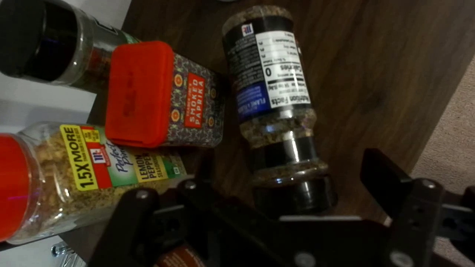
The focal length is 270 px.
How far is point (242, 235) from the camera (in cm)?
8.0
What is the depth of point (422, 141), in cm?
17.4
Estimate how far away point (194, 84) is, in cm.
18.7
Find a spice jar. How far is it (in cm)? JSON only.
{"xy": [68, 172], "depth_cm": 14.7}
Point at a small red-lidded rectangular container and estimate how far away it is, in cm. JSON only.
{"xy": [165, 112], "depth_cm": 16.4}
